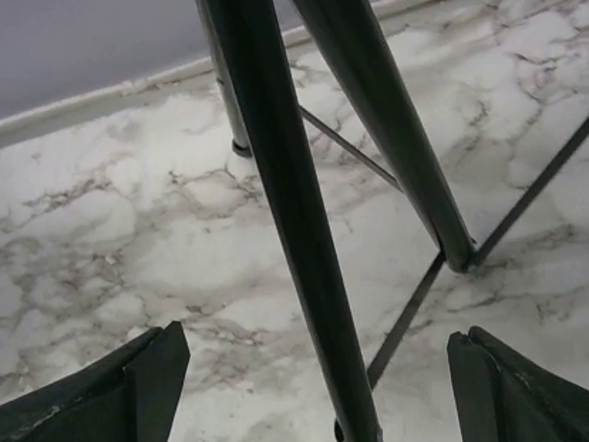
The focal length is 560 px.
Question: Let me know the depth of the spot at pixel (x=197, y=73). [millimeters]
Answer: 503

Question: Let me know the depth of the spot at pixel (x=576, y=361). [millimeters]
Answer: 280

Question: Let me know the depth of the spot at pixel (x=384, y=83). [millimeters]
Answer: 175

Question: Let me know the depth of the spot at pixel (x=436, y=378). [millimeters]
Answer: 309

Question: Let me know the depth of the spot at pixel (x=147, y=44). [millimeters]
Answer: 507

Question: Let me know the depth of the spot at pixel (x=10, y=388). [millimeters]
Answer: 449

